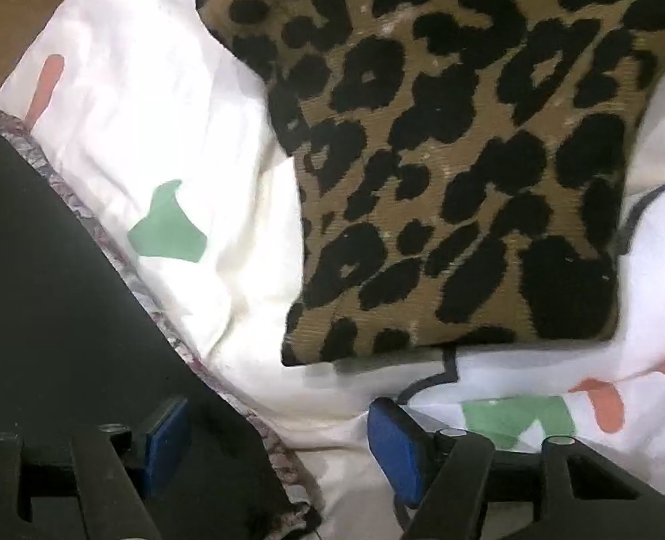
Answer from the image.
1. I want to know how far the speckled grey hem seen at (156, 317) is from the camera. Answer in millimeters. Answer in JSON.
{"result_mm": 187}
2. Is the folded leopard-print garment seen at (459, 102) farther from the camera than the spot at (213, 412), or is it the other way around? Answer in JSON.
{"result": "spot at (213, 412)"}
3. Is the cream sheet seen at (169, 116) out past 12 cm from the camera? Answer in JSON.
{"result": true}
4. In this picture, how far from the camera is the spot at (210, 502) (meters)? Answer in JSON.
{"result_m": 0.140}
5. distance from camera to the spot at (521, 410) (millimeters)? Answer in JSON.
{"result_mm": 125}
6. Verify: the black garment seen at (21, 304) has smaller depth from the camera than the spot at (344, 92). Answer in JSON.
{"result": false}
